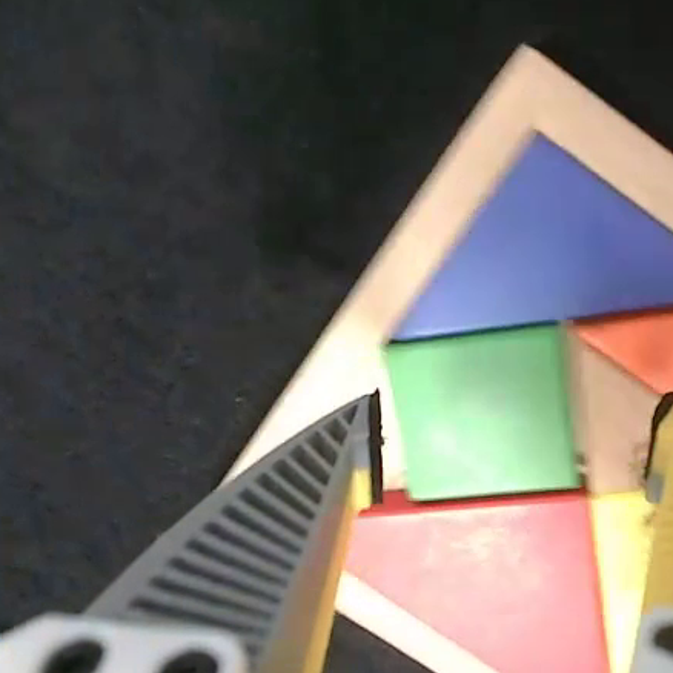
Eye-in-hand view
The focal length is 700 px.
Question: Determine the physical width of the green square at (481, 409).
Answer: 3.4 centimeters.

